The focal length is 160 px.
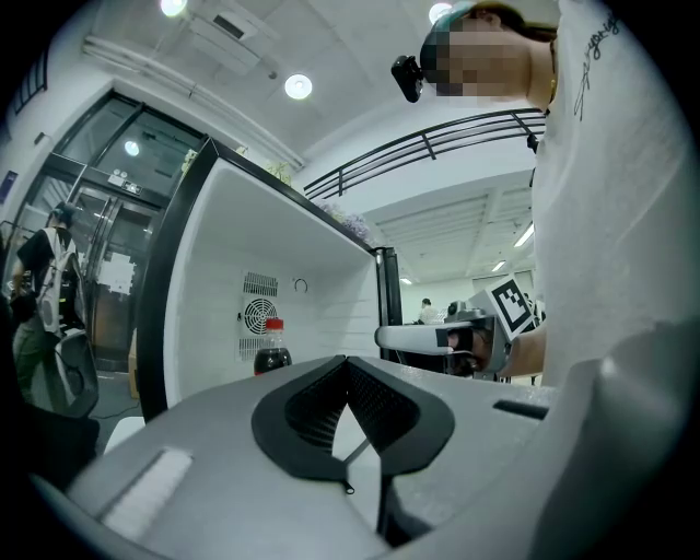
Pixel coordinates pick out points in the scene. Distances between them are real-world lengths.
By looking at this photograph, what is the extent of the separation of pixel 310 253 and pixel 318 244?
0.04 metres

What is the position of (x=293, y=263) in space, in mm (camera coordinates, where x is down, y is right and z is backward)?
(-35, -140, -406)

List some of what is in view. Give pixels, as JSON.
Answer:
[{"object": "bottle", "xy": [271, 348]}]

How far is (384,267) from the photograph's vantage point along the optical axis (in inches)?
16.69

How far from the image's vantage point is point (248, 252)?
1.066ft

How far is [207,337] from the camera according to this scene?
0.25 m

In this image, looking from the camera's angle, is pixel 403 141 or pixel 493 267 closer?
pixel 403 141

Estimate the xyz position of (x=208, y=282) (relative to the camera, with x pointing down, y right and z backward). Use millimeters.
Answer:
(12, -277, -268)

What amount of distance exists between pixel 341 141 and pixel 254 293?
418.8cm

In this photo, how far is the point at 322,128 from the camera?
2.91 m

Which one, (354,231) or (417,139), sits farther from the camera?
(417,139)

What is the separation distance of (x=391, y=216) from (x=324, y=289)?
6.975ft

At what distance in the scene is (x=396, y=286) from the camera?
414mm

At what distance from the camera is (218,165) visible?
0.423 feet

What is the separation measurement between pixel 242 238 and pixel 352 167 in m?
3.04

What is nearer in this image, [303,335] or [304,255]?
[304,255]

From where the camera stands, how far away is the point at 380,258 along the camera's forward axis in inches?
17.00

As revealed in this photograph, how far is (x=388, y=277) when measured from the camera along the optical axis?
1.364 feet
